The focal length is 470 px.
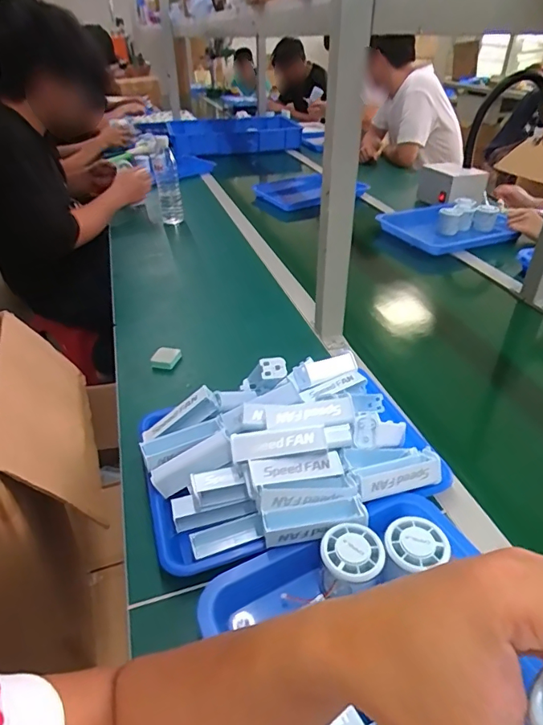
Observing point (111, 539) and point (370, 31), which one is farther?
point (111, 539)

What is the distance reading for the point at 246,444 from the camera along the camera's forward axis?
19.50 inches

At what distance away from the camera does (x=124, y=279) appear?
1.03 metres

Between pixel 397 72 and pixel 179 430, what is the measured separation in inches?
76.04

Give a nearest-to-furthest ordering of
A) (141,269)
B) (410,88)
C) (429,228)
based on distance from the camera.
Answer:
(141,269), (429,228), (410,88)

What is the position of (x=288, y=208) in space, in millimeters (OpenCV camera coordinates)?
(55, -488, 1479)

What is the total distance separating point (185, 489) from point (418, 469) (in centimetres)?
26.0

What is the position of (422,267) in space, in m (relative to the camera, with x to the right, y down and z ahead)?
(0.416, -0.261, 1.279)

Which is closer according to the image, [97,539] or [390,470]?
[390,470]

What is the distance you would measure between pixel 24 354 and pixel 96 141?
1634mm

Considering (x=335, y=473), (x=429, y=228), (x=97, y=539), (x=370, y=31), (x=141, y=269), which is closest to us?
(x=335, y=473)

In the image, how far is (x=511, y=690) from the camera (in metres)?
0.15

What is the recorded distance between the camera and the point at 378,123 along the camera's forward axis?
80.34 inches

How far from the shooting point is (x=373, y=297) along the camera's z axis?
8.552 feet

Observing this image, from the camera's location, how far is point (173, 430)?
22.34 inches

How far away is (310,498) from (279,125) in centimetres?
203.6

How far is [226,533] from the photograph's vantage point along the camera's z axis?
49.0 cm

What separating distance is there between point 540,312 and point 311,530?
2.380 ft

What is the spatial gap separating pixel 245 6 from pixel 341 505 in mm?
1094

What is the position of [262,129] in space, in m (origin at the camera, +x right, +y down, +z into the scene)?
(-0.042, -1.057, 2.111)

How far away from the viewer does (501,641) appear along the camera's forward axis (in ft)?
0.51

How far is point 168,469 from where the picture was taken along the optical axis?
52.9cm

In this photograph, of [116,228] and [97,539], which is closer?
[97,539]
